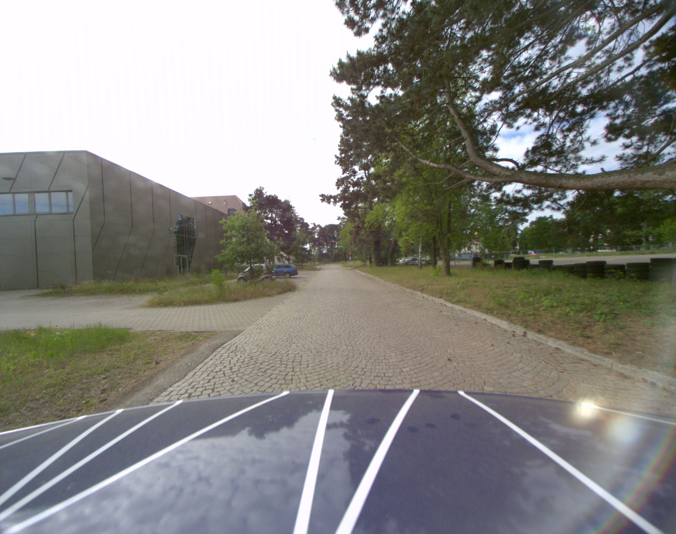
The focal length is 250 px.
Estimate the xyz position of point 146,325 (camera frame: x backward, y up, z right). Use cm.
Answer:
(-716, -170, -552)

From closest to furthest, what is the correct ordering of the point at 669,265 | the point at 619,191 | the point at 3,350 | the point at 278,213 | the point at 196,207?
the point at 3,350 < the point at 619,191 < the point at 669,265 < the point at 196,207 < the point at 278,213

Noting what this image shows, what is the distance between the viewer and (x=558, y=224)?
10.9m

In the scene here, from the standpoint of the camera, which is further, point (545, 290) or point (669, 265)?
point (669, 265)

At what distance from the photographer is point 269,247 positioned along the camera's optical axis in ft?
51.3

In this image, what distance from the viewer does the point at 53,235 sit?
17762 mm

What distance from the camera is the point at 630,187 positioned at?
595cm

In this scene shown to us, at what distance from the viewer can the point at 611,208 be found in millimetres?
9285

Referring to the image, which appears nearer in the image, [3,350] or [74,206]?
[3,350]

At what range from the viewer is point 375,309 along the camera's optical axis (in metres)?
8.45

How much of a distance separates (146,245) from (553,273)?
102ft

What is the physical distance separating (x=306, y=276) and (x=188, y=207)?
17.0m

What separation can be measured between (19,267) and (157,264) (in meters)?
8.66

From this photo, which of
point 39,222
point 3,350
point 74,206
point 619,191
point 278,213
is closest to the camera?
point 3,350

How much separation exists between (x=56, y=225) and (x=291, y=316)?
2186cm

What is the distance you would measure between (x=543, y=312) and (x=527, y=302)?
32.4 inches

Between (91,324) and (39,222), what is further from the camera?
(39,222)

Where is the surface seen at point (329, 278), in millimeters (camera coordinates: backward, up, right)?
(-24727, -1081, -850)

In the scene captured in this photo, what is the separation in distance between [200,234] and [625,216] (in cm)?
3741

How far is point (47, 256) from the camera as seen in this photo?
58.4 ft

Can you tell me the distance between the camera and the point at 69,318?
8.40 meters

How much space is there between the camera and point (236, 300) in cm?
1065

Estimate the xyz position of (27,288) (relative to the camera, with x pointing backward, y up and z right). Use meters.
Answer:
(-17.76, -1.54, -22.53)
